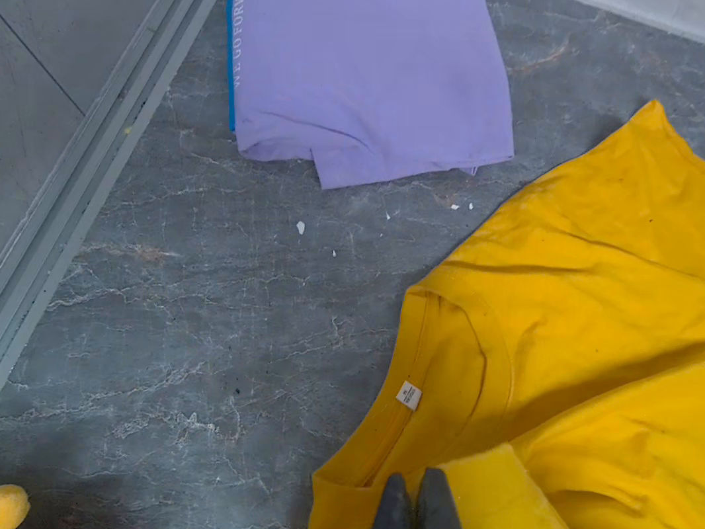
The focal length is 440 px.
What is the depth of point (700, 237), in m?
0.393
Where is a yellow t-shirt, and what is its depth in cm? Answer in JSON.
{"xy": [702, 507], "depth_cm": 30.4}
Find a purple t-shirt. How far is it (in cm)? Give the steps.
Location: (372, 91)
Opposite edges: (230, 47), (492, 28)
Size in the image = √((492 - 230)² + (47 - 28)²) = 263 px
Real size ≈ 22.1 cm
Depth = focal length · real size / size in the image = 440 · 22.1 / 263 = 37.0 cm
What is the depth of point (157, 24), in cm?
43.9
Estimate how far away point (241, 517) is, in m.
0.289
